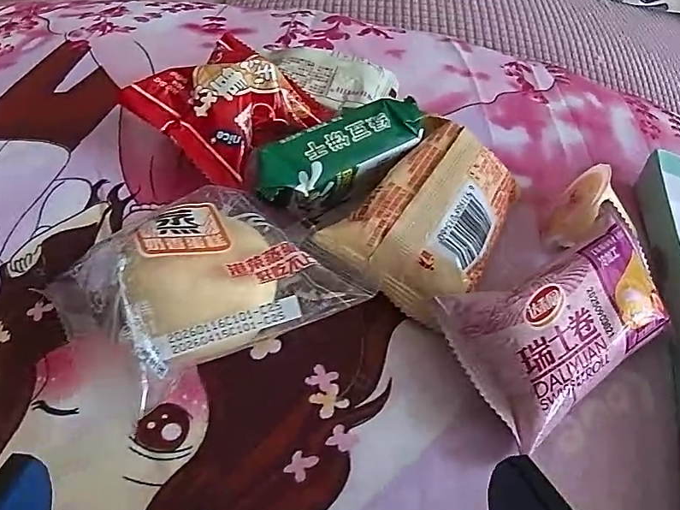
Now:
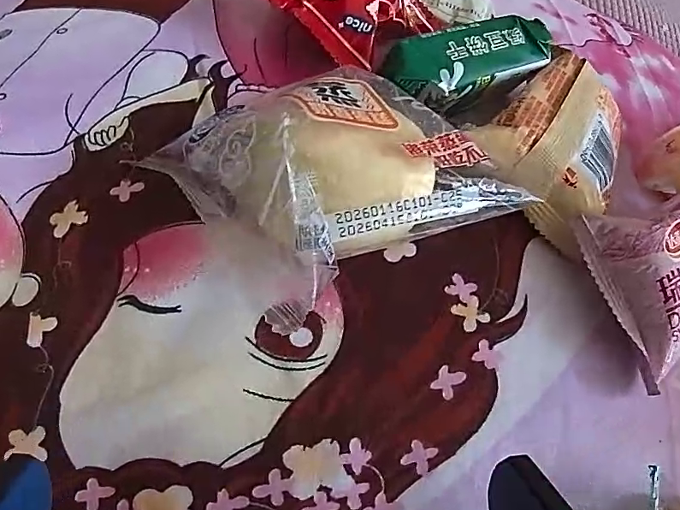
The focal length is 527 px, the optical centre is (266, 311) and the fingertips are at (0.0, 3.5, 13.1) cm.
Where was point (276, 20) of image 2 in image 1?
[166, 139]
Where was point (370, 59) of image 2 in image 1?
[241, 169]
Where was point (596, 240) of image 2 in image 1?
[453, 319]
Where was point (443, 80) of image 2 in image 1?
[301, 182]
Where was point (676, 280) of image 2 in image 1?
[540, 349]
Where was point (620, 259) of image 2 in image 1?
[478, 335]
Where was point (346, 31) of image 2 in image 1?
[218, 145]
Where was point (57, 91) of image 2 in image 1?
out of view
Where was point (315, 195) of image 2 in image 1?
[147, 322]
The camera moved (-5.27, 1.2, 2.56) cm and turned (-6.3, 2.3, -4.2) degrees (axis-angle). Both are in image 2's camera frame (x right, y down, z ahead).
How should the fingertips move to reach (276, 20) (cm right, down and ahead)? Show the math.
Match in image 1: (166, 139)
Lens distortion: significant, but it mostly cancels in the depth
With the camera's turn undone = (166, 139) rotated by (6.3, -2.3, 4.2) degrees = (155, 62)
Shift in x = 155 - 276 = -121 px
Pixels from centre = 155 - 266 = -111 px
Depth = (focal length * move right - pixels from centre * move ahead) / shift = (527 * (-5.27) - (-111) * 2.56) / (-121) = (-2777.29 - (-284.16)) / (-121) = -2493.13 / (-121) = 20.6 cm
Right of the camera: about 0.4 cm
Down from the camera: about -12.7 cm
From the fingertips = (right, down, depth) - fingertips = (0.4, -12.7, 20.6) - (0.0, 3.5, 13.1) = (0.4, -16.2, 7.5) cm
Between the fingers? no
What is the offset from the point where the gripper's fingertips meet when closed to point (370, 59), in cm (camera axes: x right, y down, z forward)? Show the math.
Match in image 1: (241, 169)
Lens distortion: too large to triangulate
Estimated depth: about 17.9 cm
Right of the camera: about 3.9 cm
Down from the camera: about -9.5 cm
From the fingertips = (right, down, depth) - fingertips = (3.9, -9.5, 17.9) - (0.0, 3.5, 13.1) = (3.9, -13.0, 4.8) cm
Between the fingers? no
